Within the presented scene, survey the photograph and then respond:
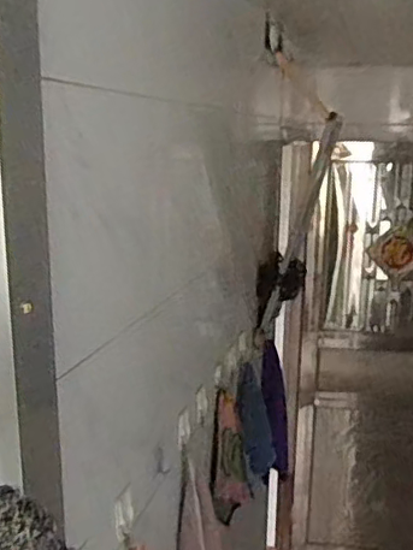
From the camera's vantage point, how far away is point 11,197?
55.2 cm

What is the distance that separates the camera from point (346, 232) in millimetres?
2886

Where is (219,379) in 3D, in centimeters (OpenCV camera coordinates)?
(2.9, 23.5, 149.6)

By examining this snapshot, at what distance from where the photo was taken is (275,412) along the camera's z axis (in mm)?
1973

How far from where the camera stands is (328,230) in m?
2.940

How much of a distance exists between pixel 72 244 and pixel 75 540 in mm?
339

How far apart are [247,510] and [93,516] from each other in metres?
1.706

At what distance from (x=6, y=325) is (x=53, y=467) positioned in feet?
0.541

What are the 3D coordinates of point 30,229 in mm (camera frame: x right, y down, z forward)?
(-149, -37, 583)

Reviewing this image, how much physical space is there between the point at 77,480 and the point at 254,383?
3.627ft

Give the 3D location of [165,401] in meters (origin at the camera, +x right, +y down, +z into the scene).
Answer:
(-0.067, 0.208, 1.097)

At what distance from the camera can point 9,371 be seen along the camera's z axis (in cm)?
57.6

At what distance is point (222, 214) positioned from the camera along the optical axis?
166.7 centimetres

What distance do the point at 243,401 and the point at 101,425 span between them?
38.79 inches

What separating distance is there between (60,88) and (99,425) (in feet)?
1.286

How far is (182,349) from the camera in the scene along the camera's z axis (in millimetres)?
1184

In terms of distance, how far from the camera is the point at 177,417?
1.174 metres

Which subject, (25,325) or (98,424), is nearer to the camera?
(25,325)

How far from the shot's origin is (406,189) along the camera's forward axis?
9.295ft
